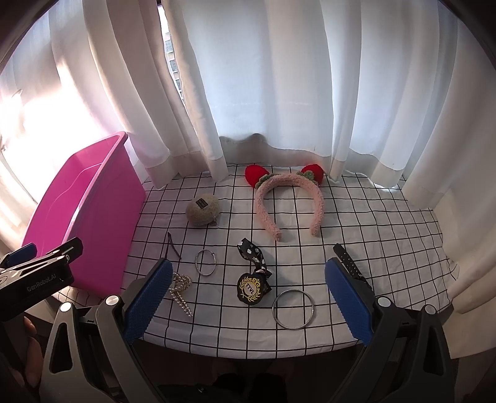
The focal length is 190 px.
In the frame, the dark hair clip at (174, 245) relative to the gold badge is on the left.
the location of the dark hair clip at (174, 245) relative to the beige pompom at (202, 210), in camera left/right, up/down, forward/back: 3 inches left, 3 inches down and 0 inches forward
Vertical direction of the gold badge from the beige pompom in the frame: down
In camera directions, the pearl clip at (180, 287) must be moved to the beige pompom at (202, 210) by 1 inch right, 6 inches up and 2 inches forward.
